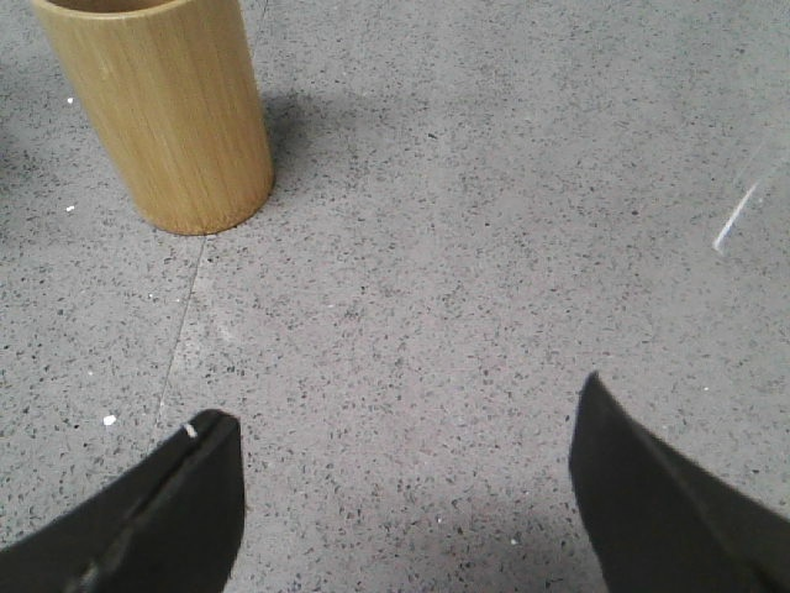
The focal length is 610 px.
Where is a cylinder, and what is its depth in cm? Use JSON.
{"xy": [161, 74], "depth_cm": 24.8}
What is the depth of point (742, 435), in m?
0.27
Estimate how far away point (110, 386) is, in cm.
28.6
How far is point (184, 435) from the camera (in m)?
0.10
